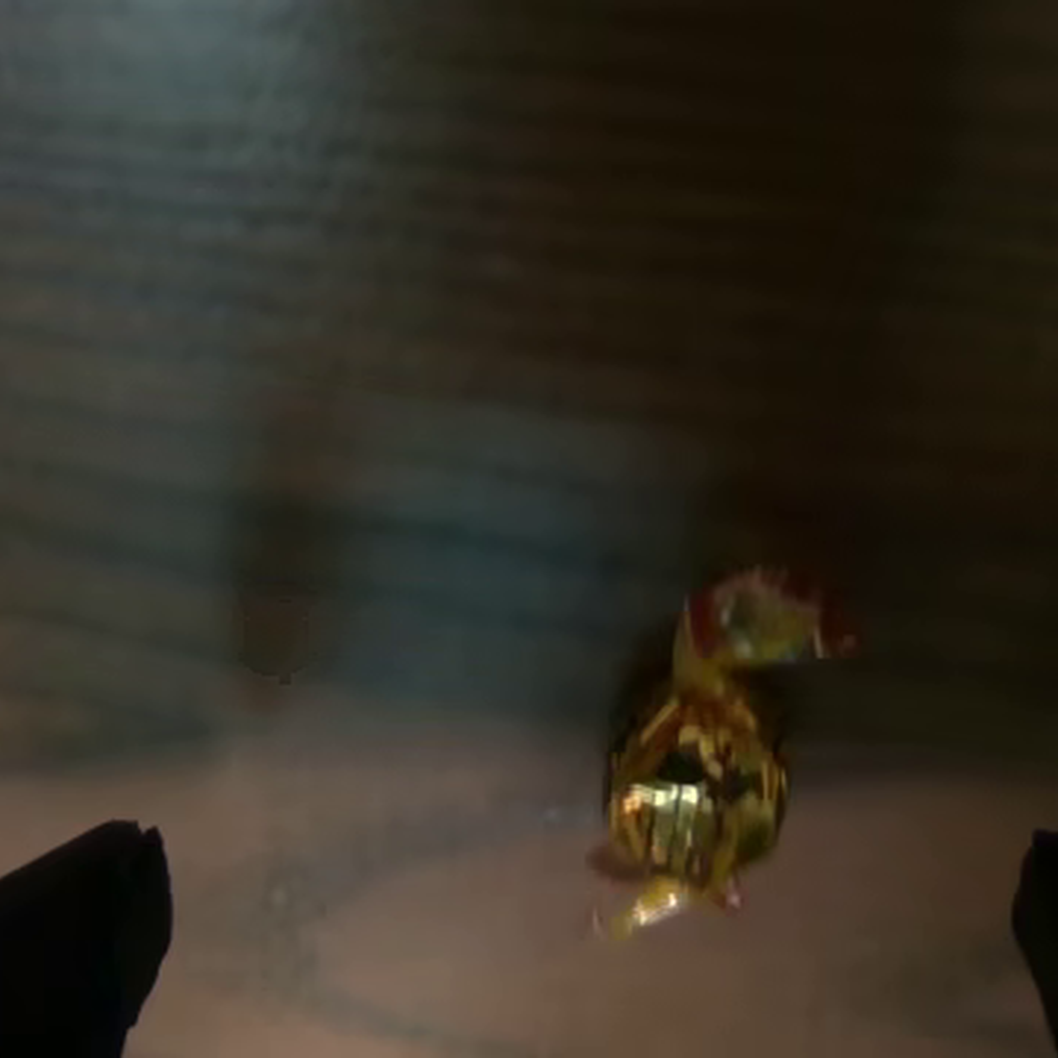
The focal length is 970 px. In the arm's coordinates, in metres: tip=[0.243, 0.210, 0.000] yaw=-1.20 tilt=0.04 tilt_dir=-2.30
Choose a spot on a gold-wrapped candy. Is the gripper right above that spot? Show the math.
Gold-wrapped candy: pixel (695, 771)
Where the gripper would land: (605, 815)
Offset right in the image: about 0.010 m
Offset up in the image: about 0.006 m
Image right, in the arm's axes = (cos(yaw), sin(yaw)) = (cos(-1.20), sin(-1.20)) = (0.362, -0.932)
Image up, in the arm's axes = (-sin(yaw), cos(yaw)) = (0.932, 0.362)
Move = offset right * image right + offset up * image up = 0.010 * (0.362, -0.932) + 0.006 * (0.932, 0.362) = (0.009, -0.007) m
Goal = tip + move = (0.243, 0.210) + (0.009, -0.007) = (0.252, 0.203) m
Length of the move = sqrt(0.009^2 + (-0.007)^2) = 0.011 m
Lined up (within 0.02 m)? 0.011 < 0.02, so yes
